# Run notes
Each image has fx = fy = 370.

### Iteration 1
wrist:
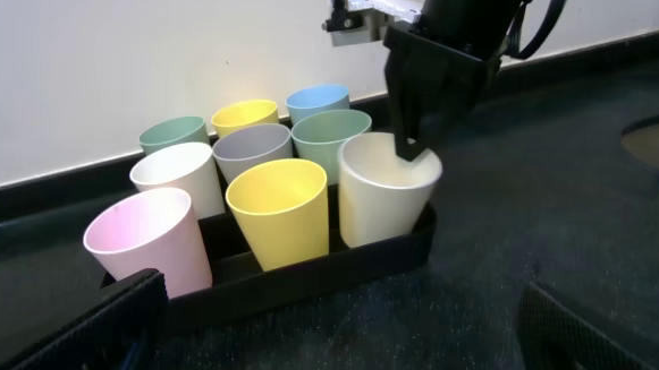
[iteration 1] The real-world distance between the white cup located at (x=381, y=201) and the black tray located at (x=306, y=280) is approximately 0.084 m.

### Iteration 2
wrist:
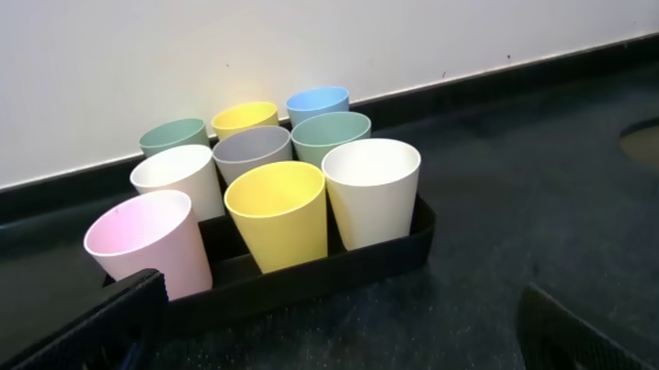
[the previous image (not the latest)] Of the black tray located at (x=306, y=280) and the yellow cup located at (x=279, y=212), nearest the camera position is the yellow cup.
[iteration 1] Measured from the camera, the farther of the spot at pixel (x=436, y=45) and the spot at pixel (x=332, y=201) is the spot at pixel (x=332, y=201).
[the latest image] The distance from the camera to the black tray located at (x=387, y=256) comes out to 0.285 m.
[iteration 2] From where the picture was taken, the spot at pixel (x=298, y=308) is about 0.289 m away.
